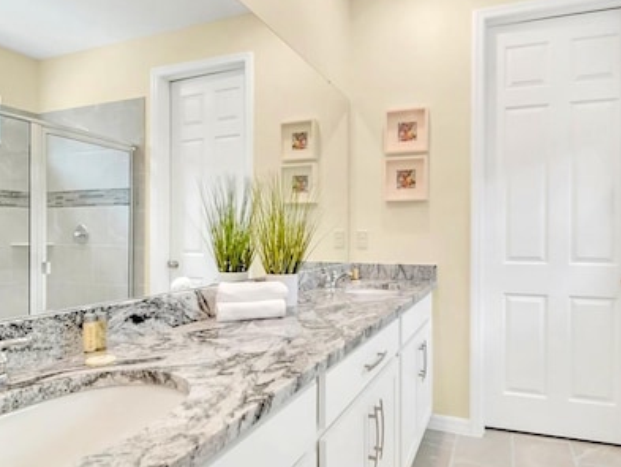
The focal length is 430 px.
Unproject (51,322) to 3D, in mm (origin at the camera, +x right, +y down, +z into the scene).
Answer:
(-564, 197, 1001)

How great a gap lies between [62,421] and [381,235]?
1929mm

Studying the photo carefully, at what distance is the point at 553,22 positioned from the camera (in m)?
2.19

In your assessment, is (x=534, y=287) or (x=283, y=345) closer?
(x=283, y=345)

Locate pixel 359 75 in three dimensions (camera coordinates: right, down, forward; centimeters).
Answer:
(31, -96, 260)

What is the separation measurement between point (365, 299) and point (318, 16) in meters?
1.50

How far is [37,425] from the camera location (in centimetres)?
78

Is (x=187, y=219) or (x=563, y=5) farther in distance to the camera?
(x=563, y=5)

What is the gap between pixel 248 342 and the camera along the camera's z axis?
3.59 feet

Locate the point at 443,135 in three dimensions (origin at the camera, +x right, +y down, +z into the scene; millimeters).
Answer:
(761, -552, 2357)

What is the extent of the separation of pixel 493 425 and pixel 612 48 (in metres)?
2.11

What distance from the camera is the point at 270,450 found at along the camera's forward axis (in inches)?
29.1

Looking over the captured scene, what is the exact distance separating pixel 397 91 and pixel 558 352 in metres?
1.72

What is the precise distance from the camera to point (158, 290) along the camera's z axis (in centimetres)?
132

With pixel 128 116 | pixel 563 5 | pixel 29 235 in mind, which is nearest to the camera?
pixel 29 235

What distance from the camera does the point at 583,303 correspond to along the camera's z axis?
82.6 inches

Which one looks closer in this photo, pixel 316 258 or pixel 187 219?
pixel 187 219

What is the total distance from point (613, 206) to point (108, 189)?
2.26 meters

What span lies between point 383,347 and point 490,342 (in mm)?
1203

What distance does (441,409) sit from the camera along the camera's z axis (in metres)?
2.32

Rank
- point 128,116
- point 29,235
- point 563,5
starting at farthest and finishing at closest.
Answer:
point 563,5 → point 128,116 → point 29,235

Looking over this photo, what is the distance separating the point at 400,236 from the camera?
2453mm

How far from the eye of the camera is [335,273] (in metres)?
2.34
